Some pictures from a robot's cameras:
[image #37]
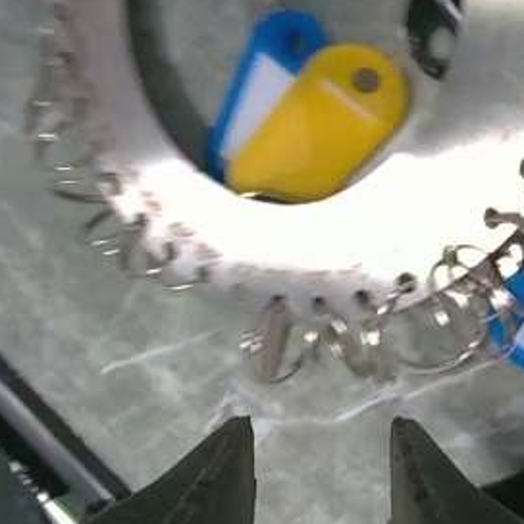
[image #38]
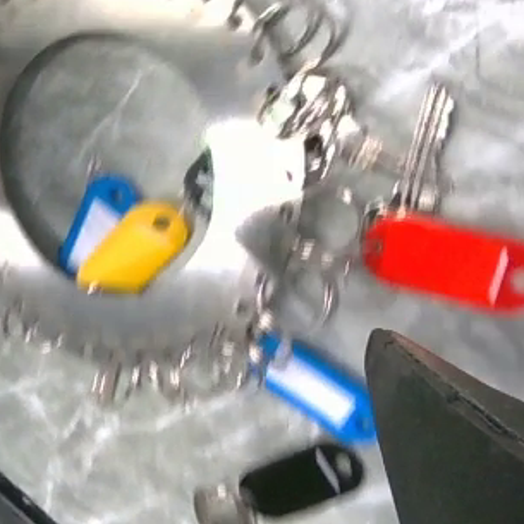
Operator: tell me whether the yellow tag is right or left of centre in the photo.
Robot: left
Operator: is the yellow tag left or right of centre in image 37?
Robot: right
